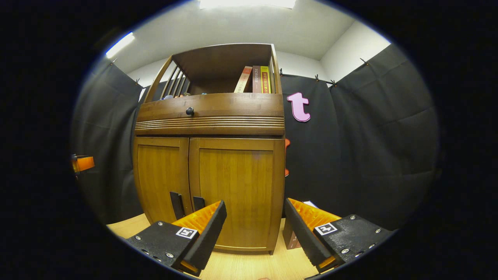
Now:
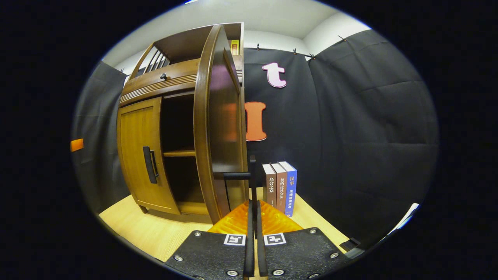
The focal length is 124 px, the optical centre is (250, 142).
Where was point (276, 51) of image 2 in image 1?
[298, 78]
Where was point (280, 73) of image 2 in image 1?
[304, 105]
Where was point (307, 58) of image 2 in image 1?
[328, 85]
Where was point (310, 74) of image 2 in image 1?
[332, 105]
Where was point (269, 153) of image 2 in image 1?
[291, 189]
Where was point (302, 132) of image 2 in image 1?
[323, 167]
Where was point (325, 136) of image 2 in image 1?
[344, 170]
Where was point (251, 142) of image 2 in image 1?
hidden
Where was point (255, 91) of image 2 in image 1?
hidden
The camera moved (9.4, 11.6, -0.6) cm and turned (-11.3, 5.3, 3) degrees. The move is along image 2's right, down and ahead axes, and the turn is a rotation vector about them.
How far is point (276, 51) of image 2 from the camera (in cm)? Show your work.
In image 1: (298, 78)
Lens distortion: too large to triangulate
Depth ≈ 93.9 cm
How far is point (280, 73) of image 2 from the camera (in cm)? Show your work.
In image 1: (304, 105)
Lens distortion: too large to triangulate
Depth ≈ 94.3 cm
